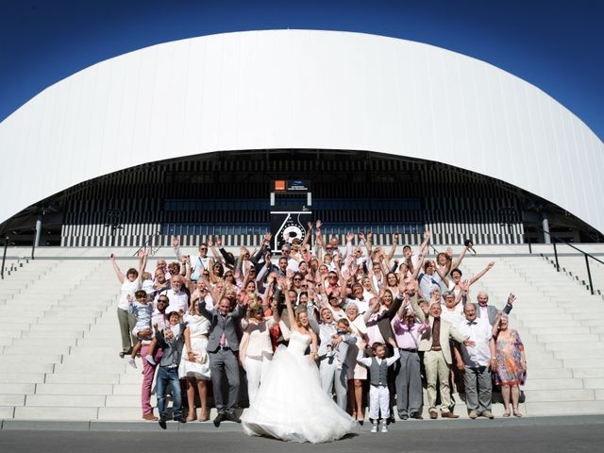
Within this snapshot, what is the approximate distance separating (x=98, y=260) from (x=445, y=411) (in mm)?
10367

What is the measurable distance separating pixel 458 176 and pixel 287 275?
55.4 feet

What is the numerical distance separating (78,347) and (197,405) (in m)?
2.49

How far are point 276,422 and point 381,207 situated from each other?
720 inches

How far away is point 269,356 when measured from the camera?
577 cm

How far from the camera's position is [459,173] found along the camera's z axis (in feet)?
71.6

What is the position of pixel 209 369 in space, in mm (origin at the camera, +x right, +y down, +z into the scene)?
(-1132, 1758, 5789)

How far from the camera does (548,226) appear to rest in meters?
23.5

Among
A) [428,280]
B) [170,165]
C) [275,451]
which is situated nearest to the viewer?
[275,451]

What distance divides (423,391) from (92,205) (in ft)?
66.4

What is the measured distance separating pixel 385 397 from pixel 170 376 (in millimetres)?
2582

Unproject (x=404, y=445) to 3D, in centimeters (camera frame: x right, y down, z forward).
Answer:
(97, 208, 446)

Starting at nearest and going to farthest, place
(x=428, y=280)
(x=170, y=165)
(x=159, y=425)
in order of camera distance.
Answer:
(x=159, y=425) → (x=428, y=280) → (x=170, y=165)

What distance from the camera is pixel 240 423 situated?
18.2ft

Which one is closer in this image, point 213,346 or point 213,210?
point 213,346

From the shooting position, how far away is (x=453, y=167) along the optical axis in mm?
21000

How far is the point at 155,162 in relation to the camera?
20609 mm

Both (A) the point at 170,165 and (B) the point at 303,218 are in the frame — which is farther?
(A) the point at 170,165

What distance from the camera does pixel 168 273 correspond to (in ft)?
27.3

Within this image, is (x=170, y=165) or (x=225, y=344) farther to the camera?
(x=170, y=165)

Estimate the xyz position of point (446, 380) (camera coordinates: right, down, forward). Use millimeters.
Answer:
(1831, 1950, 5949)

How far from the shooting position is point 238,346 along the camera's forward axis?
19.3ft

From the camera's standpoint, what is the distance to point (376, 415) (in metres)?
5.42
